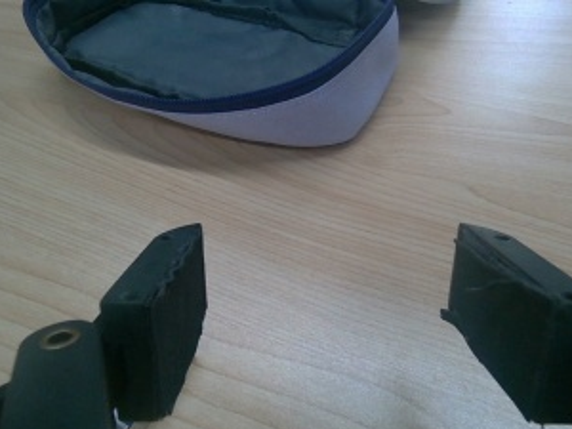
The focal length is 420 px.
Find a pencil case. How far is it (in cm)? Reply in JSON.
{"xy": [262, 71], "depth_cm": 24.2}
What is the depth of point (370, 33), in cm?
18.9
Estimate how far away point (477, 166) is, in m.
0.194
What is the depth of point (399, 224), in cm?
18.0
